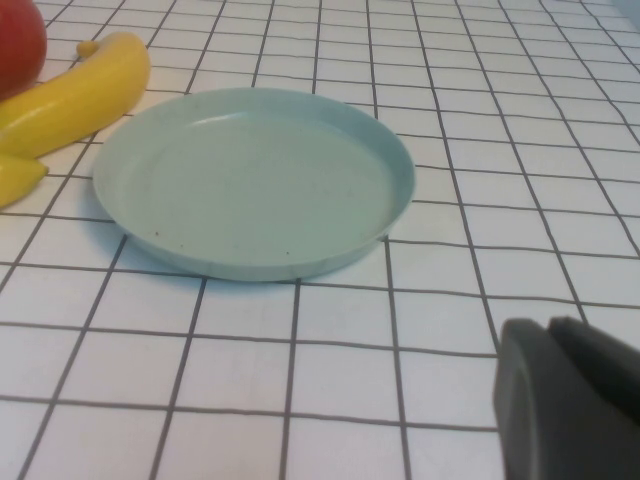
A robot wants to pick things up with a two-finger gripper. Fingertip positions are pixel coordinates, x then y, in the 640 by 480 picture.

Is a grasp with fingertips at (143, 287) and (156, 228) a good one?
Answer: No

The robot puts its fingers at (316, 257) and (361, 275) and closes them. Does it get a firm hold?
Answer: No

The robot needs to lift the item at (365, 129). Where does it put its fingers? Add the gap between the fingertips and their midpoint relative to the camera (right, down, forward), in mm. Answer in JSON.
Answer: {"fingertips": [[361, 234], [405, 252]], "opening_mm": 27, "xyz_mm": [37, -5, 342]}

